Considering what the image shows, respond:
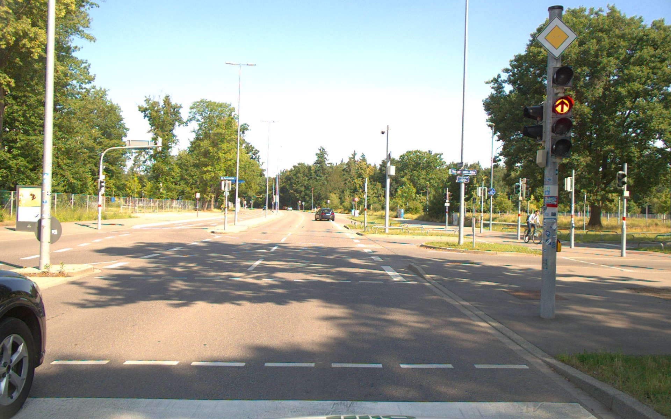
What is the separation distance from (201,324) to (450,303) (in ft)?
13.6

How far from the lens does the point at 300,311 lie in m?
8.37

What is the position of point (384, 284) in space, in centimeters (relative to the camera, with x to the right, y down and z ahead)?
(88, 151, 1150)

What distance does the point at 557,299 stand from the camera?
9547mm

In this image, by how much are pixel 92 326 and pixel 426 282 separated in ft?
22.4

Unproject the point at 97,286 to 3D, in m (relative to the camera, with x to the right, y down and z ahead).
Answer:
(-4.53, 1.44, 10.51)

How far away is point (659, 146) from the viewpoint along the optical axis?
4749 centimetres

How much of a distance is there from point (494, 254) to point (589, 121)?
32.1 meters

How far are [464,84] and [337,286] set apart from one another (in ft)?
49.3

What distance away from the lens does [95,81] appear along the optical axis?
177 feet

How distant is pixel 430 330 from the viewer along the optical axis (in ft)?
23.4

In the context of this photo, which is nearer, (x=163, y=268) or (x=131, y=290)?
(x=131, y=290)

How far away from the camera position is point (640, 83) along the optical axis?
51.5 meters

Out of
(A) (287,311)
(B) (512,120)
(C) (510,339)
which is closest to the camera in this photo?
(C) (510,339)

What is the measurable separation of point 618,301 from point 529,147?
42.6 metres

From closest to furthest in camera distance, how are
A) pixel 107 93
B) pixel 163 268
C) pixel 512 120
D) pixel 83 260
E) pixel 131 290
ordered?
pixel 131 290
pixel 163 268
pixel 83 260
pixel 512 120
pixel 107 93

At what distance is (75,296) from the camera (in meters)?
9.49

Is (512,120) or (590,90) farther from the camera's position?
(512,120)

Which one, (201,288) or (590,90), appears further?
(590,90)

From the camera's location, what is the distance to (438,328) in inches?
287

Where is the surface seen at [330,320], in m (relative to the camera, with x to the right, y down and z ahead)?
(-0.15, 1.50, 7.79)

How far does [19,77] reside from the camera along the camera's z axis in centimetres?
3686

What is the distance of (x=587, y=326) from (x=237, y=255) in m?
12.3
